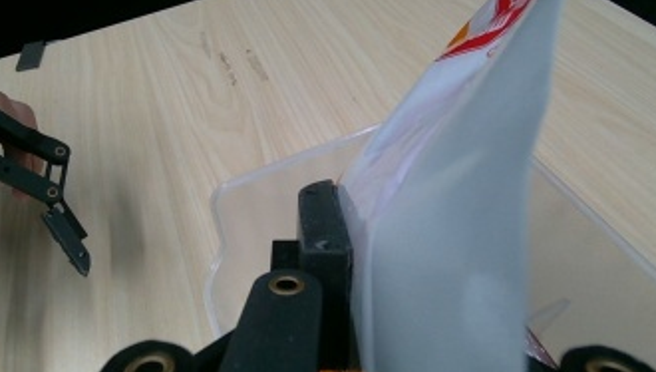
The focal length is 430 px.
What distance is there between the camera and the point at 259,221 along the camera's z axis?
20.1cm

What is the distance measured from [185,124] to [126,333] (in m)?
0.169

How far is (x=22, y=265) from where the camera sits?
265 millimetres

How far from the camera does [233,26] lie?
1.391 feet

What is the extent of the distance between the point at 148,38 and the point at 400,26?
0.249 metres

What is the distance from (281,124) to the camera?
333 mm

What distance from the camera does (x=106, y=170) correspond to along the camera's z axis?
31.4 centimetres

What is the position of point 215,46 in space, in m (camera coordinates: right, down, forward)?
(-0.108, -0.133, 0.405)

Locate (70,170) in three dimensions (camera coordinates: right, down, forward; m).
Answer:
(-0.198, -0.012, 0.316)

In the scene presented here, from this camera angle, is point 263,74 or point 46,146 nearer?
point 46,146

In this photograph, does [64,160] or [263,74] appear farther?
[263,74]

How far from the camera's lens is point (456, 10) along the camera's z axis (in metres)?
0.415

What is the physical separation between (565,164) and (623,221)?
49 millimetres

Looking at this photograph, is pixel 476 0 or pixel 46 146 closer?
pixel 46 146

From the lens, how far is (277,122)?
13.17 inches

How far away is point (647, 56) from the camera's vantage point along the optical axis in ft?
1.176

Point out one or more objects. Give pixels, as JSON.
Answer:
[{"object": "pouch", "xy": [456, 243]}]

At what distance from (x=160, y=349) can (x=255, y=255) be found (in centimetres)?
15.6
